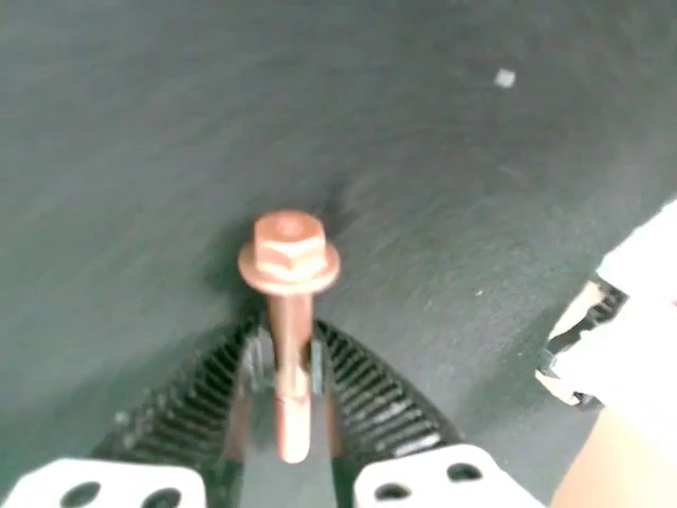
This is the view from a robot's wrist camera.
Q1. Quick sanity check: the surface at (502, 42) more than 20 cm out from the camera? Answer in JSON.
A1. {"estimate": false}

Q2. distance the surface at (104, 92) and the bolt near (286, 277)
Give it in cm. Answer in JSON.
A2. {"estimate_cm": 4.9}

Q3. I'd like the distance from the camera to the bolt near (286, 277). Give it in cm. Answer in JSON.
A3. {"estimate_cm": 10.1}

Q4. Please report the distance between the lens and the surface at (510, 61). Give it in cm. Answer in JSON.
A4. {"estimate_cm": 12.4}

Q5. Find the depth of the surface at (502, 157). Give it in cm. Answer in JSON.
A5. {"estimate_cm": 14.2}

Q6. Please tell me whether the surface at (378, 112) or the surface at (104, 92) is farther from the camera. Answer in JSON.
A6. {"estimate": "surface at (378, 112)"}

Q7. Given the surface at (152, 41) and the surface at (512, 67), return the one closer to the camera. Answer in JSON.
A7. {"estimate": "surface at (152, 41)"}

Q8. How far is it from the surface at (378, 112) over to the surface at (502, 42)? Give it in cm. Answer in JSON.
A8. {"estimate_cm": 3.7}

